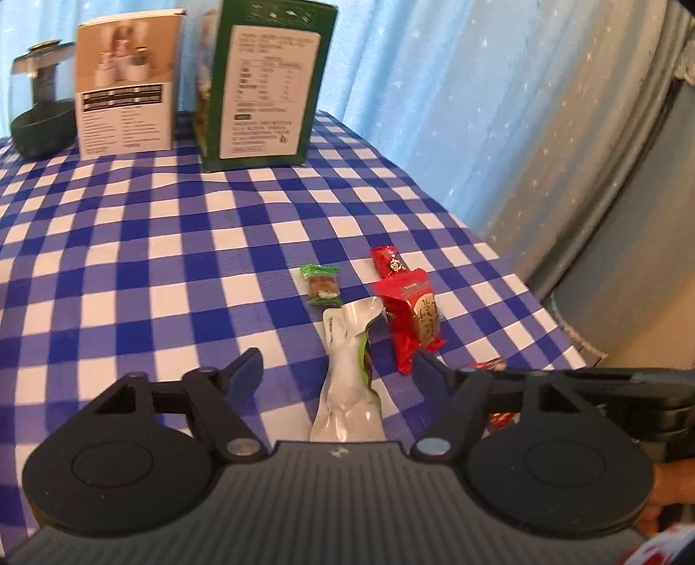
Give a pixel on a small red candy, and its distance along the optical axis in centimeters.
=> (389, 263), 27.4cm
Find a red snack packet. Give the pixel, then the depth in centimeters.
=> (413, 320), 21.3cm
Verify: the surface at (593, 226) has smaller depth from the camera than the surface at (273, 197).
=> nope
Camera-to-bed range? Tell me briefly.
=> I don't see any bed in this image.
